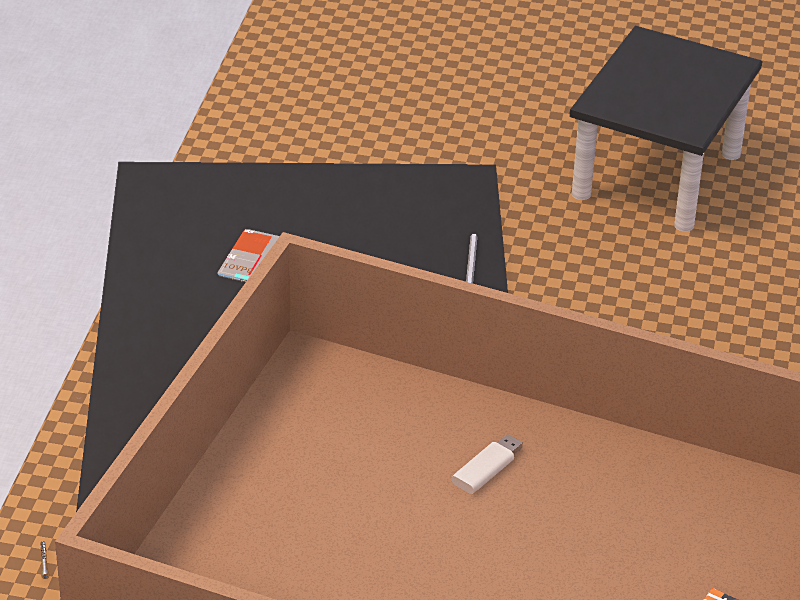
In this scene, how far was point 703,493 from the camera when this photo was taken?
1400 millimetres

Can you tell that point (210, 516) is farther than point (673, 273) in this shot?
No

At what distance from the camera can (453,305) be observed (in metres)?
1.442

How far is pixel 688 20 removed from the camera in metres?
1.823

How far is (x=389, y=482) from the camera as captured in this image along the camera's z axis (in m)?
1.400

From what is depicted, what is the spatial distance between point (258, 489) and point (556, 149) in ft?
1.366

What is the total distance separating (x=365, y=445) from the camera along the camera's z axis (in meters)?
1.425

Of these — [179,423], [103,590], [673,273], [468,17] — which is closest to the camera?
[103,590]

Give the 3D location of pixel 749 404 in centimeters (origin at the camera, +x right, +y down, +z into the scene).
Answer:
(21.1, 6.3, 139.8)

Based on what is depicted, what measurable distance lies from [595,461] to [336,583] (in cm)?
18.9

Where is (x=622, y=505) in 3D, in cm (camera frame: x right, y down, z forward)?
(13.3, 12.3, 139.0)

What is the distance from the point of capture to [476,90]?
1.740 meters

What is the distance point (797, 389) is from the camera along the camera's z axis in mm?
1377

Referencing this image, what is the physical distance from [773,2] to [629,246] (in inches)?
13.78

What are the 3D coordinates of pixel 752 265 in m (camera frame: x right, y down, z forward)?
(0.241, -0.024, 1.583)

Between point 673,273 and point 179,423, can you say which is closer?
point 179,423

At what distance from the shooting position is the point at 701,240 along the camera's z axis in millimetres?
1604

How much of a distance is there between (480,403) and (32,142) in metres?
1.363

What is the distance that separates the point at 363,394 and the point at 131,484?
200mm

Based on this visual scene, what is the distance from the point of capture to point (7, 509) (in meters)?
1.382

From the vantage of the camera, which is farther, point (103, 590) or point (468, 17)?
point (468, 17)

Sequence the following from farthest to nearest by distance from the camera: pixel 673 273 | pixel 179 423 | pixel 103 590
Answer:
1. pixel 673 273
2. pixel 179 423
3. pixel 103 590

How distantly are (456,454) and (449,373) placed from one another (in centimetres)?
7.4
